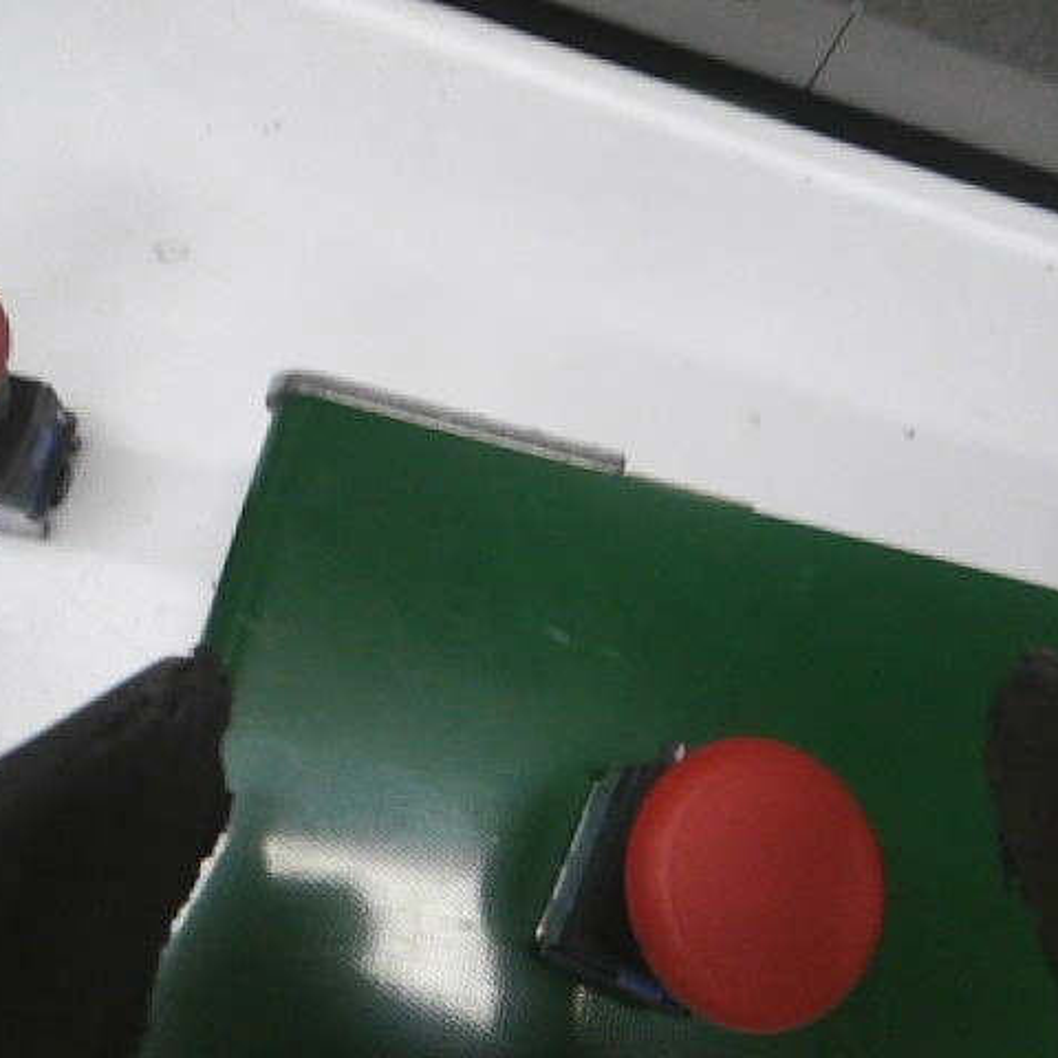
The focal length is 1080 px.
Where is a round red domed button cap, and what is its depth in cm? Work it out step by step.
Position in the image: (754, 865)
Opposite edges: (627, 886), (884, 886)
Size in pixels = 884 - 627 = 257 px
Actual size ≈ 3.8 cm
Depth = focal length × actual size / size in pixels = 1080 × 3.8 / 257 = 16.0 cm
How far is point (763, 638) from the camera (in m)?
0.243
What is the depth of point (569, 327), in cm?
33.7
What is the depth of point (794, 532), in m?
0.253
